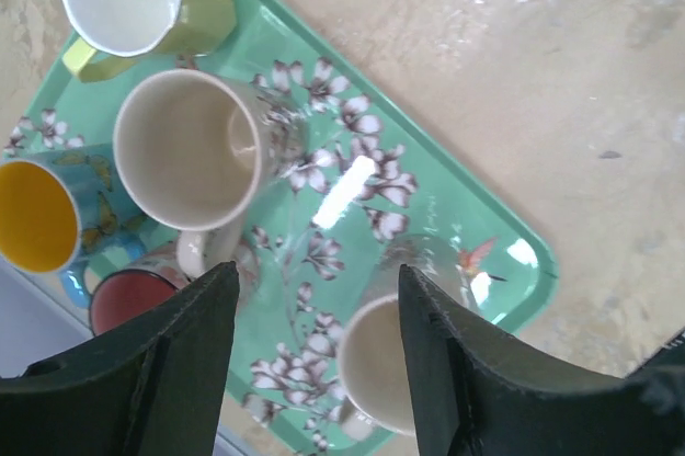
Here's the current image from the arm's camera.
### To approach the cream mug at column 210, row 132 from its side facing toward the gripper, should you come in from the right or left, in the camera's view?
right

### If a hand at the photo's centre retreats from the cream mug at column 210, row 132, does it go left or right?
right

